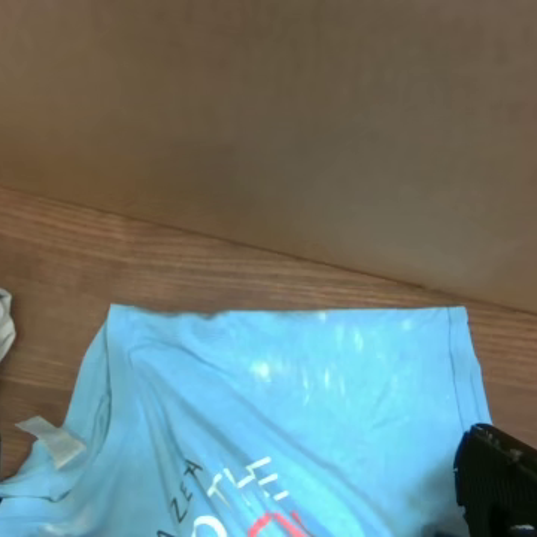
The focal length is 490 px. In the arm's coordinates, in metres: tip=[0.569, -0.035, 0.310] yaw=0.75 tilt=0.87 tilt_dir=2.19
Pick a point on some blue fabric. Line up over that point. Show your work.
Blue fabric: pixel (270, 424)
Where the gripper would land: (166, 465)
Error right in the picture: about 0.084 m
Error up in the picture: about 0.033 m
Picture right, in the arm's axes = (cos(yaw), sin(yaw)) = (cos(0.75), sin(0.75)) = (0.732, 0.682)
Picture up, in the arm's axes = (-sin(yaw), cos(yaw)) = (-0.682, 0.732)
Move = error right * picture right + error up * picture up = 0.084 * (0.732, 0.682) + 0.033 * (-0.682, 0.732) = (0.039, 0.081) m
Target = tip + move = (0.569, -0.035) + (0.039, 0.081) = (0.608, 0.046) m
Length of the move = sqrt(0.039^2 + 0.081^2) = 0.090 m
Lined up before moving (within 0.02 m)? 0.090 >= 0.02, so no
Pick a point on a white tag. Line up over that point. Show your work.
White tag: pixel (61, 445)
Where the gripper would land: (166, 465)
Error right in the picture: about -0.083 m
Error up in the picture: about 0.013 m
Picture right, in the arm's axes = (cos(yaw), sin(yaw)) = (cos(0.75), sin(0.75)) = (0.732, 0.682)
Picture up, in the arm's axes = (-sin(yaw), cos(yaw)) = (-0.682, 0.732)
Move = error right * picture right + error up * picture up = -0.083 * (0.732, 0.682) + 0.013 * (-0.682, 0.732) = (-0.070, -0.047) m
Target = tip + move = (0.569, -0.035) + (-0.070, -0.047) = (0.499, -0.082) m
Length of the move = sqrt((-0.070)^2 + (-0.047)^2) = 0.084 m
Lined up before moving (within 0.02 m)? 0.084 >= 0.02, so no
